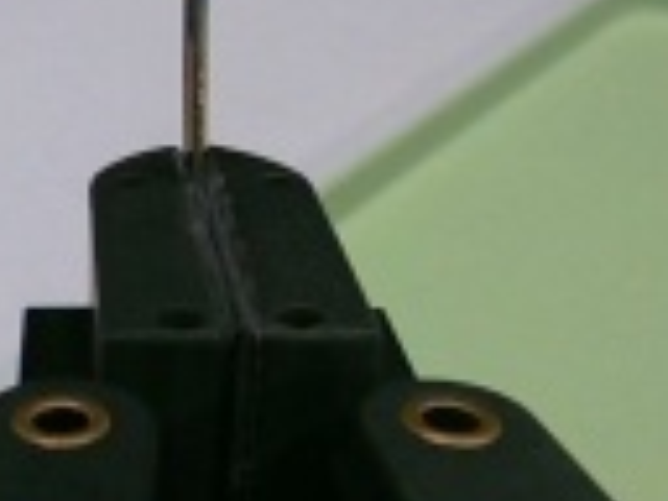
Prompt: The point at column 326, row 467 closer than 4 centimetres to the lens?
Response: no

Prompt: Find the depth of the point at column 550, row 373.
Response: about 32.5 centimetres

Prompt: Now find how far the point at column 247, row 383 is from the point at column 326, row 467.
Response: about 0.9 centimetres

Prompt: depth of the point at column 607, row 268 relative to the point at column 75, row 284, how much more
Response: about 5.3 centimetres

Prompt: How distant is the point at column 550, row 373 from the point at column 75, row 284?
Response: about 13.2 centimetres

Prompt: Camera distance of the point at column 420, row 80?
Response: about 40.9 centimetres

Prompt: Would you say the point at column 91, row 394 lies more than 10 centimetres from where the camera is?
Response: no

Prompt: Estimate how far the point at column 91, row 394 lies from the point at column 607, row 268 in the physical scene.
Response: about 29.9 centimetres

